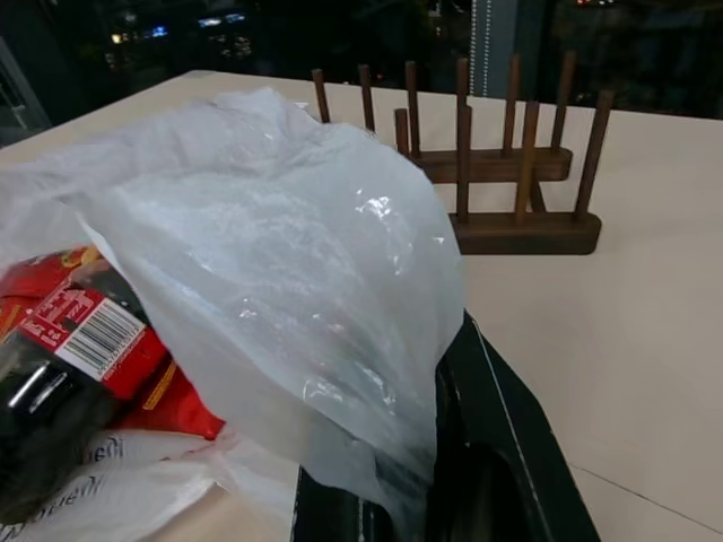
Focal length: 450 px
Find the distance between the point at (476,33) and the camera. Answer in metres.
Maybe 0.661 m.
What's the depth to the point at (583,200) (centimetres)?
26.3 cm, roughly.
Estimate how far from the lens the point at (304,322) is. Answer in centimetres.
The depth is 5.9 cm.
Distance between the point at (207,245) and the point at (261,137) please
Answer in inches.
My estimate is 2.1 in.
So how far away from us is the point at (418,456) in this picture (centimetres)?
6.1 cm from the camera.
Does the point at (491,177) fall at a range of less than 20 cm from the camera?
nope
